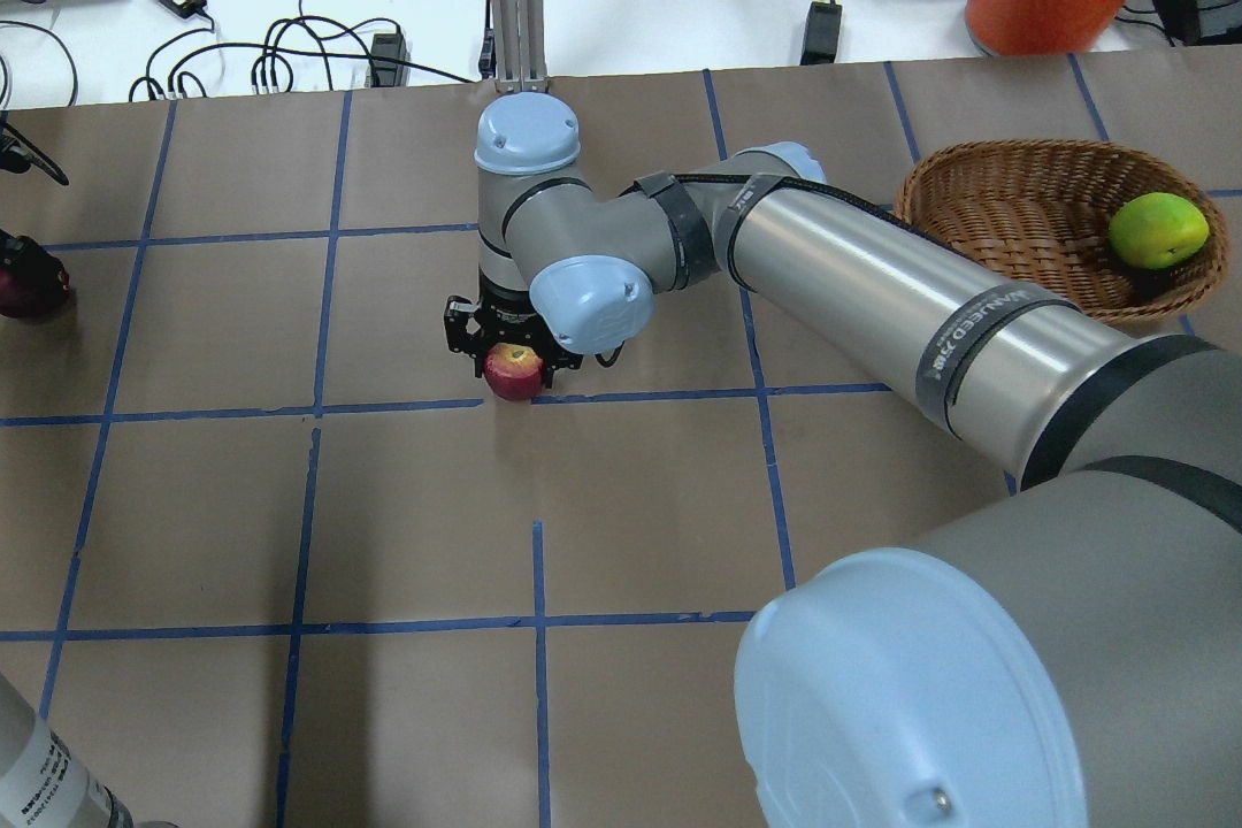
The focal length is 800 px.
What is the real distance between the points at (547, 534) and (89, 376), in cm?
56.4
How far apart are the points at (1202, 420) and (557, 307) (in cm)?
34.7
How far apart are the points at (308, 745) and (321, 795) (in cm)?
4.4
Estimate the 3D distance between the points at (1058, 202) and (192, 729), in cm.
110.4
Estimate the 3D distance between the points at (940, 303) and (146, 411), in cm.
81.2
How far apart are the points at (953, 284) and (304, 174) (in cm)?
84.9
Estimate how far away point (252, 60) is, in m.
1.208
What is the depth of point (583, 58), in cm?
120.2
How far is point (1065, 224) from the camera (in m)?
0.919
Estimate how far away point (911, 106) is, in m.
1.027
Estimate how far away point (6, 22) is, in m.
1.303
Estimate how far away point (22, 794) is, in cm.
42.5
